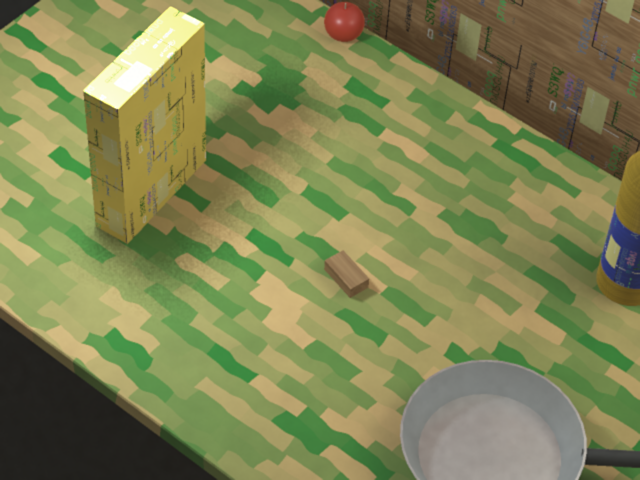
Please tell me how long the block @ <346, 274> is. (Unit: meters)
0.06 metres

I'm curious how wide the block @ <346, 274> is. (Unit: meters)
0.04 metres

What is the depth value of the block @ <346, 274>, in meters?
2.46 metres

